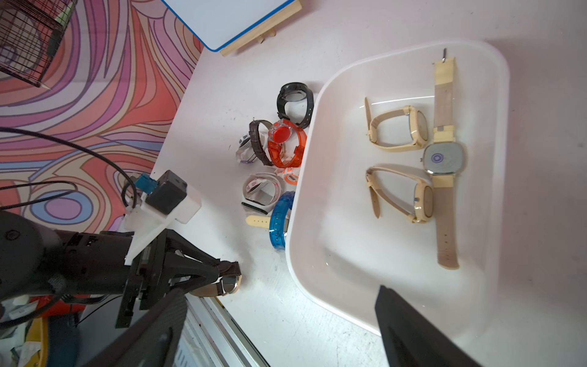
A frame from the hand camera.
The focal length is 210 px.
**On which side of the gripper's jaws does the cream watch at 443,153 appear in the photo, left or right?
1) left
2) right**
2) right

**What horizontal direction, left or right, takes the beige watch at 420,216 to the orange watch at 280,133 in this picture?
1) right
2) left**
2) left

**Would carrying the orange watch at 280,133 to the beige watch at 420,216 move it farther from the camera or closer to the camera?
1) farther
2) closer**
2) closer

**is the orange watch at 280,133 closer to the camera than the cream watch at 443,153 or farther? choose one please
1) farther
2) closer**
1) farther

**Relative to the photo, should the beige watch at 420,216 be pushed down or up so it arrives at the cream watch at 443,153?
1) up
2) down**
1) up

